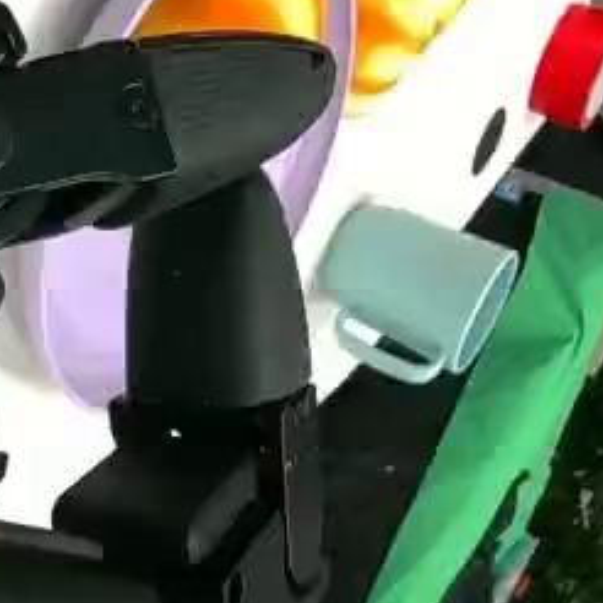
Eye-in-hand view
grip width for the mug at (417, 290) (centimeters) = 11.3
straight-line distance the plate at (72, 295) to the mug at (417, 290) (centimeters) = 26.7
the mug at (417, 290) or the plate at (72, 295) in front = plate
